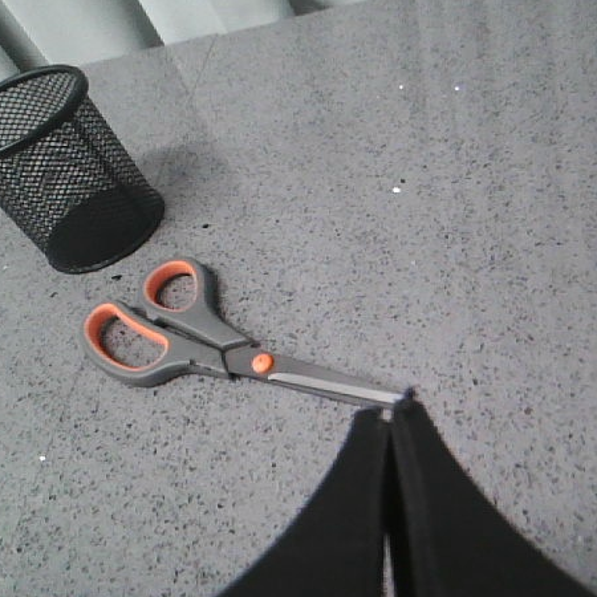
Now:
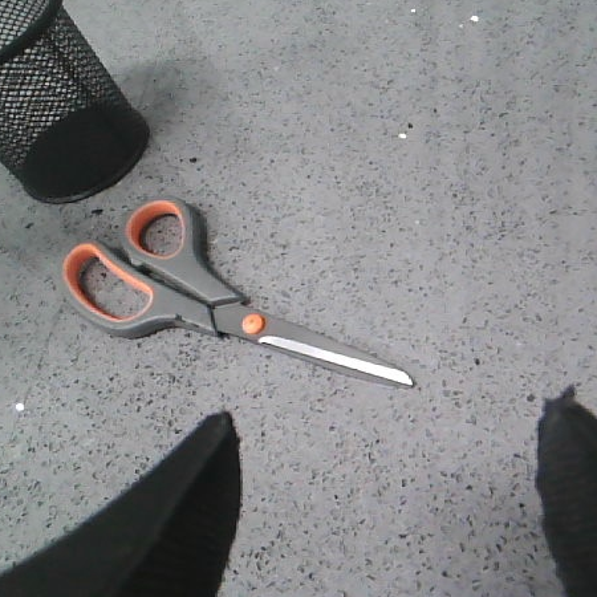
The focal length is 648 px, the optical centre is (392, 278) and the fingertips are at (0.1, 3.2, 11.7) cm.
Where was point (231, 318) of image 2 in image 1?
[241, 360]
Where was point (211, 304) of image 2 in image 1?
[222, 348]
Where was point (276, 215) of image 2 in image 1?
[282, 267]
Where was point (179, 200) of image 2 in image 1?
[192, 260]
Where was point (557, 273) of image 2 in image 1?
[545, 297]
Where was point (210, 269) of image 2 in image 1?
[221, 318]
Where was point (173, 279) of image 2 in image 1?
[186, 328]
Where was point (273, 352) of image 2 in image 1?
[282, 388]
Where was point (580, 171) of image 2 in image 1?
[560, 207]
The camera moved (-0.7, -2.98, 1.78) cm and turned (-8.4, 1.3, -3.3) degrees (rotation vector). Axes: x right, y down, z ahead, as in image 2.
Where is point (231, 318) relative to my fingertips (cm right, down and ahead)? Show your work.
Same point in image 1: (241, 360)
Lens distortion: small
Corrected for the turn = (241, 360) rotated by (8.4, -1.3, 3.3) degrees = (225, 256)
Disparity in y = 256 - 318 = -62 px
Pixels from centre = 256 - 278 = -22 px
Depth = (focal length * move down - pixels from centre * move ahead) / disparity = (648 * (-2.98) - (-22) * 1.78) / (-62) = (-1931.04 - (-39.16)) / (-62) = -1891.88 / (-62) = 30.5 cm
Right of the camera = (x - centre x) * depth / focal length = (231 - 392) * 30.5 / 648 = -7.6 cm
Down from the camera = (y - centre y) * depth / focal length = (318 - 278) * 30.5 / 648 = 1.9 cm
Offset = (right, down, depth) - fingertips = (-7.6, 1.9, 30.5) - (0.1, 3.2, 11.7) = (-7.7, -1.3, 18.8) cm
Would closing now pinch that exact spot? no
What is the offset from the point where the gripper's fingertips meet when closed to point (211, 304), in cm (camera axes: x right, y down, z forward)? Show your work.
Same point in image 1: (222, 348)
Lens distortion: small
Corrected for the turn = (222, 348) rotated by (8.4, -1.3, 3.3) degrees = (206, 243)
Disparity in y = 243 - 304 = -61 px
Pixels from centre = 243 - 278 = -35 px
Depth = (focal length * move down - pixels from centre * move ahead) / disparity = (648 * (-2.98) - (-35) * 1.78) / (-61) = (-1931.04 - (-62.3)) / (-61) = -1868.74 / (-61) = 30.6 cm
Right of the camera = (x - centre x) * depth / focal length = (211 - 392) * 30.6 / 648 = -8.5 cm
Down from the camera = (y - centre y) * depth / focal length = (304 - 278) * 30.6 / 648 = 1.2 cm
Offset = (right, down, depth) - fingertips = (-8.5, 1.2, 30.6) - (0.1, 3.2, 11.7) = (-8.6, -2.0, 18.9) cm
Would closing now pinch that exact spot? no
